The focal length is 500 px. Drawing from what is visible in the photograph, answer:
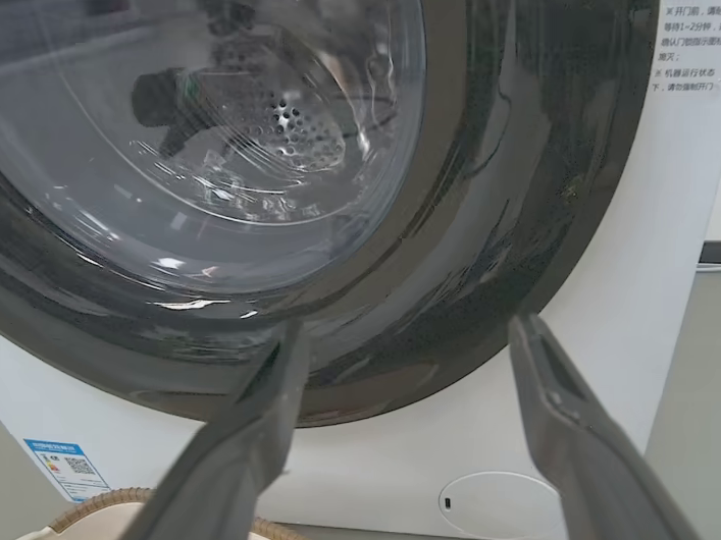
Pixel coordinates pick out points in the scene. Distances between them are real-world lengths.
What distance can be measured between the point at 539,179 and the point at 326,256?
0.482ft

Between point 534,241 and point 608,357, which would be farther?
point 608,357

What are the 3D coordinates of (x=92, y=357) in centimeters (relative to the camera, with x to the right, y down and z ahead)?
(-19.8, 6.5, 38.0)

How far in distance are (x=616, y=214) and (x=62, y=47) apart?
0.364 m

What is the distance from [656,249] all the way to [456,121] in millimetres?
160

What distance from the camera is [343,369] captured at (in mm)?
354

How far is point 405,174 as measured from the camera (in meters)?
0.279

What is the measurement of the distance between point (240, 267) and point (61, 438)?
1.062 feet

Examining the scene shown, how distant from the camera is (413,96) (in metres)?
0.266

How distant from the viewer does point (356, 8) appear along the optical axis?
27.2 cm

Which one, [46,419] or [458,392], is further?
[46,419]

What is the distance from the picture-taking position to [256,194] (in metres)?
0.357

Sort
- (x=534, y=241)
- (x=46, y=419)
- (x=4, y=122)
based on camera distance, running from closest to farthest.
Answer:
1. (x=534, y=241)
2. (x=4, y=122)
3. (x=46, y=419)

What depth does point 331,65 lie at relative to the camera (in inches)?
11.87

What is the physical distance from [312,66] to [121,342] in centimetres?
23.8

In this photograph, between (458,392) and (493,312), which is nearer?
(493,312)

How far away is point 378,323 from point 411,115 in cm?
13.6

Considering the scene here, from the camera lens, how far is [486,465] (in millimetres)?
438

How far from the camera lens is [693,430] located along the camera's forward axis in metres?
0.574

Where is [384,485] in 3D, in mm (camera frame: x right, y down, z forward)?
(23, 211, 477)

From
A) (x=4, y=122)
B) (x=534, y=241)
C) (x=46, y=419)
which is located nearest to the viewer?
(x=534, y=241)

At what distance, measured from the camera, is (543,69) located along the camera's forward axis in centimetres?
22.2

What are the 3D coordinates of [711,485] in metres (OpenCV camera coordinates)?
(0.391, 0.241, 0.509)
